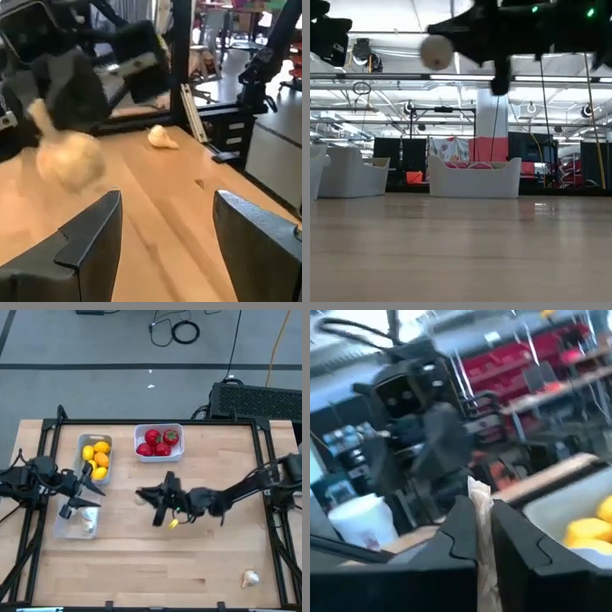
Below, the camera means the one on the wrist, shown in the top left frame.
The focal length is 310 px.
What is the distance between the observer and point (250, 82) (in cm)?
83.6

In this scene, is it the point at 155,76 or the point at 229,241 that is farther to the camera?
the point at 155,76

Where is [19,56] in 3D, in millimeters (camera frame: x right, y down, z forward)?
(-113, -81, 262)

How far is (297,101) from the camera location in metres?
3.730

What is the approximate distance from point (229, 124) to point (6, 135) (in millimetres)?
666

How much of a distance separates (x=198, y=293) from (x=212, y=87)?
323.4 centimetres

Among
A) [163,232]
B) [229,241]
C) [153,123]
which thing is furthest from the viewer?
[153,123]

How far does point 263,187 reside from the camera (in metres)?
0.538

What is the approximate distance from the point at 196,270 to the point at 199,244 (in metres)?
0.046

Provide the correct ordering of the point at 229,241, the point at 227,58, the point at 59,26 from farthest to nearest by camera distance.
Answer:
1. the point at 227,58
2. the point at 59,26
3. the point at 229,241

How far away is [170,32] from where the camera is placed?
2.279 feet

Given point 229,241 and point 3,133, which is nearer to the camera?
point 229,241

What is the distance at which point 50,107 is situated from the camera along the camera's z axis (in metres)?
0.204

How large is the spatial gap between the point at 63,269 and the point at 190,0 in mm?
721

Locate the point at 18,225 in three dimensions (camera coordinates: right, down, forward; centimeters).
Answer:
(-19.3, 10.8, 43.8)

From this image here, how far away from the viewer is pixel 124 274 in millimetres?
361

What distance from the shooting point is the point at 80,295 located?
60mm

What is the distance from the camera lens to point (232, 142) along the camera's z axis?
86.2cm

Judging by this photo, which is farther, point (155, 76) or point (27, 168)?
point (27, 168)

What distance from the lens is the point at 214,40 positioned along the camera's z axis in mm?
3884

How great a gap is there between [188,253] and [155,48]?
261 millimetres

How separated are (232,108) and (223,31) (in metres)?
3.558

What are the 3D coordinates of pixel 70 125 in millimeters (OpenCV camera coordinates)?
(-57, -18, 215)
